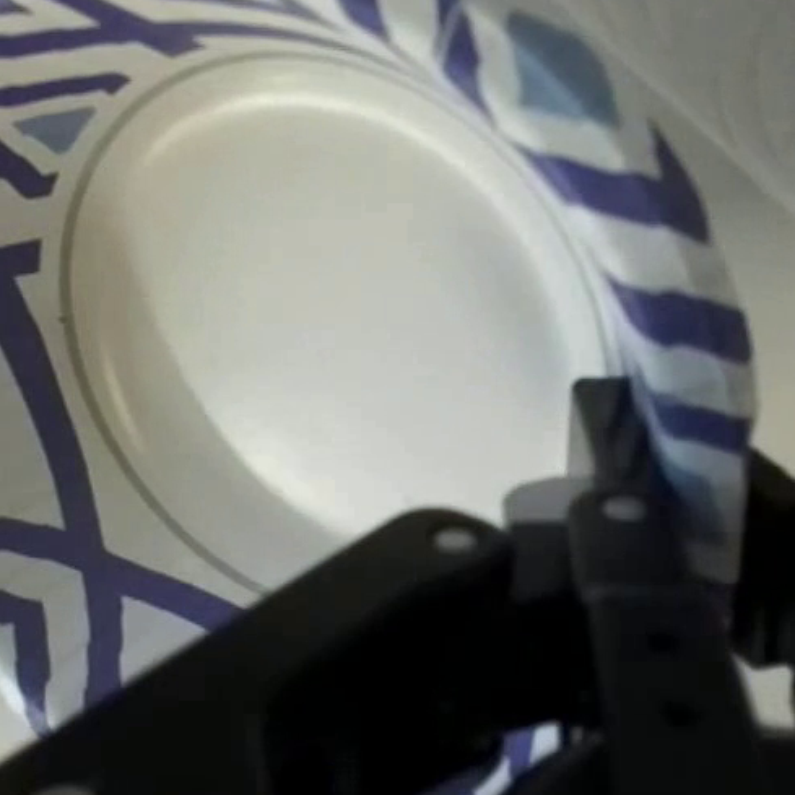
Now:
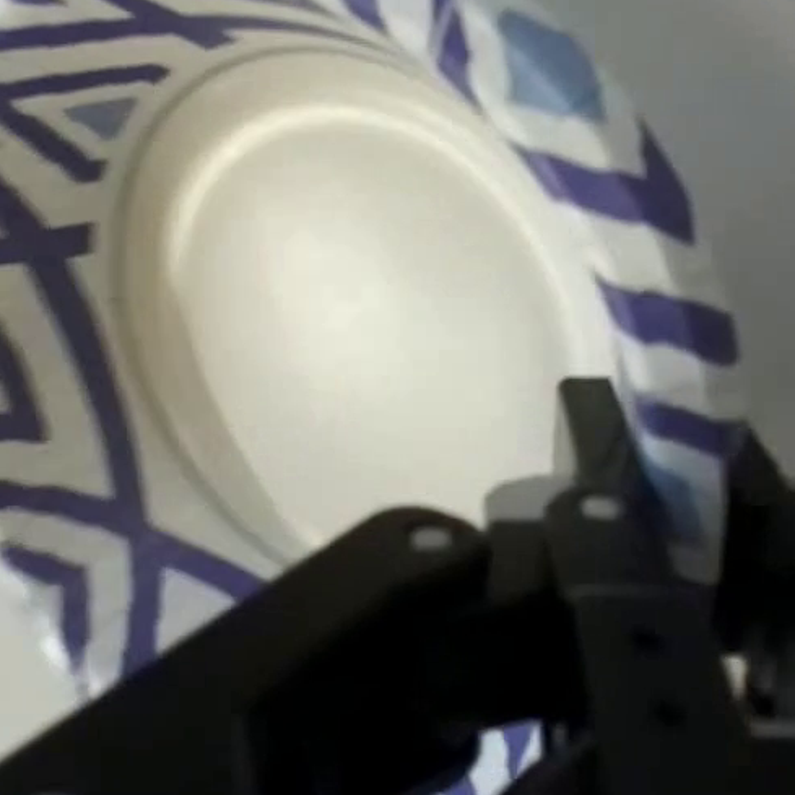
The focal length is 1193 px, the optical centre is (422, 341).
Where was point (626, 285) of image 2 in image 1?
moved
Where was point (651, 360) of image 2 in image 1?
moved
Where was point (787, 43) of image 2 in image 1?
hidden
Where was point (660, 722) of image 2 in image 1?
on the gripper
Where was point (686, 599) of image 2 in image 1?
on the gripper
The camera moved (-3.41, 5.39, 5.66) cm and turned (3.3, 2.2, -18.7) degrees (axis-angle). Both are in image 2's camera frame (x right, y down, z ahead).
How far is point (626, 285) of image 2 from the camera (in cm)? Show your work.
Same point in image 1: it moved, so can't triangulate
Estimated depth: about 13.3 cm
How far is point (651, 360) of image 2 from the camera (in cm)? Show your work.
Same point in image 1: it moved, so can't triangulate
Estimated depth: about 13.4 cm
